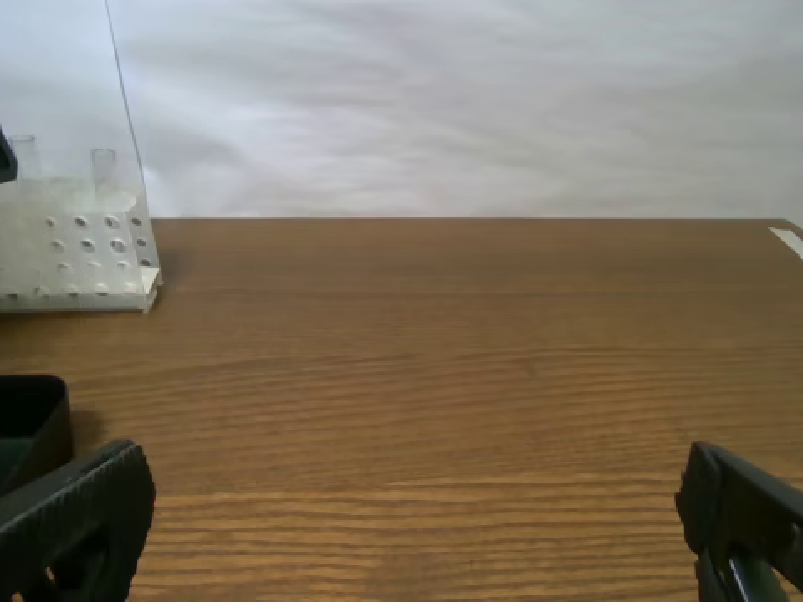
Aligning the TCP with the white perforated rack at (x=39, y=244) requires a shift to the left.
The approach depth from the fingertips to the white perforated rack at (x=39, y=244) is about twenty-eight centimetres.
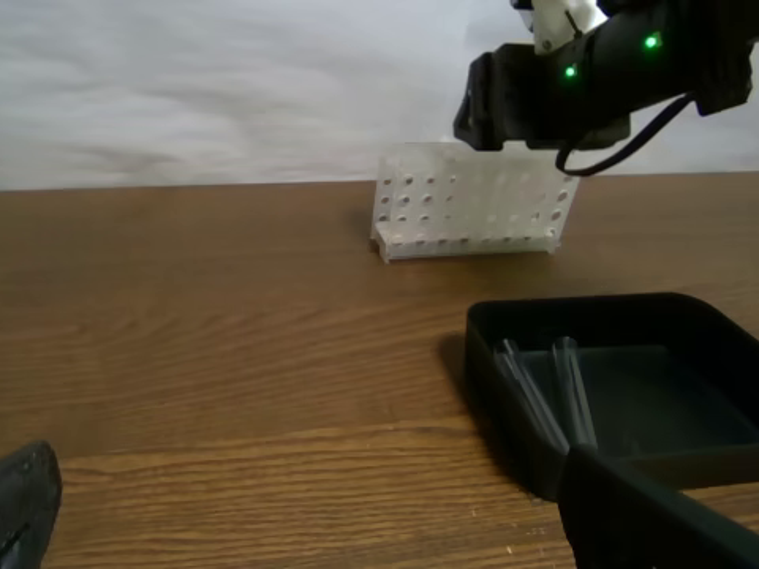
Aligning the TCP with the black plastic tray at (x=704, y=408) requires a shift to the right.
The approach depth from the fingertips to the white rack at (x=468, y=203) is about thirty-eight centimetres.
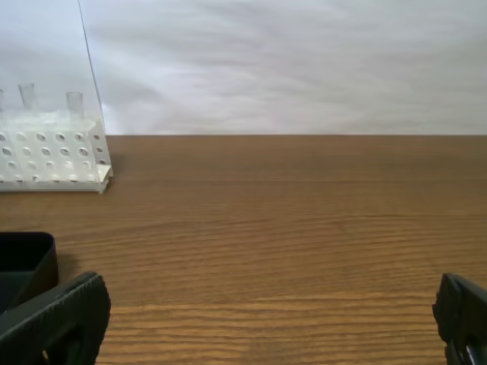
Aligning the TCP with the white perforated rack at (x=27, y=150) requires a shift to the left.
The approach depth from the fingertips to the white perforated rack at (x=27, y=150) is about twenty-eight centimetres.
